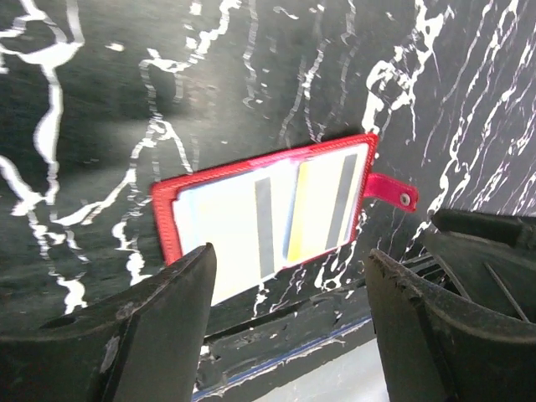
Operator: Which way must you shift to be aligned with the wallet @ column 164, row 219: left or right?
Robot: left
